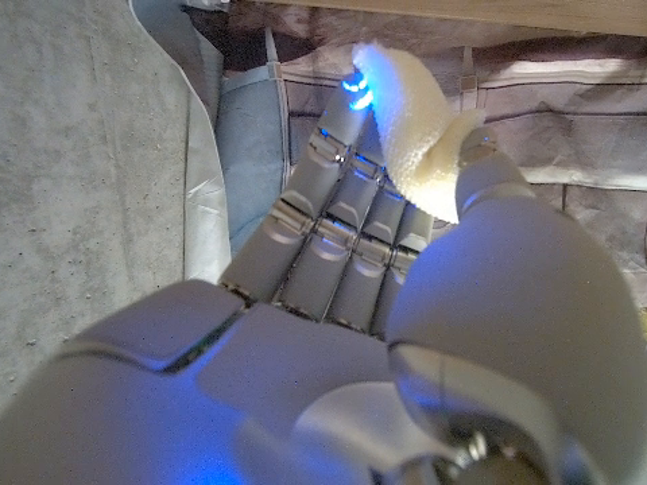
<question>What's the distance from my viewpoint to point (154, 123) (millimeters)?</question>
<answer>571 millimeters</answer>
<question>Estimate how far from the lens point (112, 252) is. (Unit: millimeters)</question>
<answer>537 millimeters</answer>
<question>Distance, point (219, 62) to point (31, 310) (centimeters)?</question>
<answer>46.5 centimeters</answer>
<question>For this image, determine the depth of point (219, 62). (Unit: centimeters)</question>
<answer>61.2 centimeters</answer>
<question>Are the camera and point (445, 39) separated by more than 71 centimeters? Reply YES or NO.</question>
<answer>NO</answer>
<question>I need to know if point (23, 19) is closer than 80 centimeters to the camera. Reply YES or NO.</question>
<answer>YES</answer>
